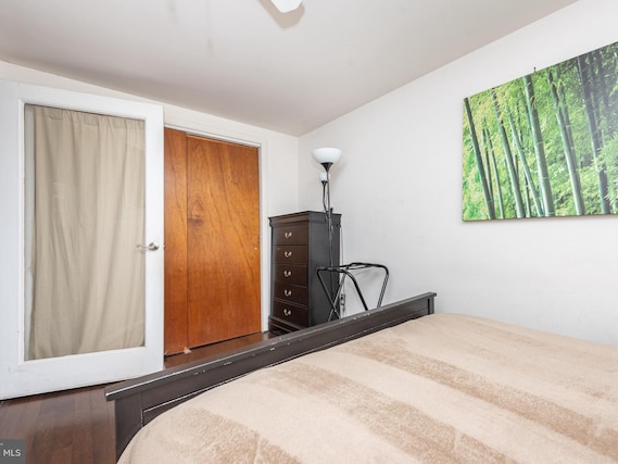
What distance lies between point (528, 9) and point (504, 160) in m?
0.76

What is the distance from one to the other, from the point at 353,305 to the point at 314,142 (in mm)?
1754

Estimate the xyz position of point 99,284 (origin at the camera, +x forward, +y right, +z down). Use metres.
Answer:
(2.00, -1.51, 0.37)

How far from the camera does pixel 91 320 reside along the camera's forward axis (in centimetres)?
197

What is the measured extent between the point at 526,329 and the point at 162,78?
8.89ft

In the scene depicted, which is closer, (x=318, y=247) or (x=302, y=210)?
(x=318, y=247)

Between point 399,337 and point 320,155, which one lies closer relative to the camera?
point 399,337

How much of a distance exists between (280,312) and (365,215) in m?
1.29

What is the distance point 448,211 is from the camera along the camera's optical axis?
2.02m

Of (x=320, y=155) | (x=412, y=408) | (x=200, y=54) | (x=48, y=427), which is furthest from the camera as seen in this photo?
(x=320, y=155)

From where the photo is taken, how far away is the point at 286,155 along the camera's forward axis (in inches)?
129

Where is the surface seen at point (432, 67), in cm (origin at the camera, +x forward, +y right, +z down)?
(207, 86, -115)

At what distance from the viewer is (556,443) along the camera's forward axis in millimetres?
595

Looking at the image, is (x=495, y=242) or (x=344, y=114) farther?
(x=344, y=114)

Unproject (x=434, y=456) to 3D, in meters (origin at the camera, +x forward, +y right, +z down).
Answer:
(0.55, 0.23, 0.42)

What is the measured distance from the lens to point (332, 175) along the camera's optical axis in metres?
2.90

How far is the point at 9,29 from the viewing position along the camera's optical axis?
1542 mm

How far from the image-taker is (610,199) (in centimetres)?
140

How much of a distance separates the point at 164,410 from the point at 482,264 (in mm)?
1849

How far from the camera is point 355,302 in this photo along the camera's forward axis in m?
2.70

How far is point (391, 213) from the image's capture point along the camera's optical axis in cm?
236

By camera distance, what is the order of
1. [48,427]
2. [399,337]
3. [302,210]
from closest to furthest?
[399,337] → [48,427] → [302,210]

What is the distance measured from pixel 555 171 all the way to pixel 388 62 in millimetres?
1202
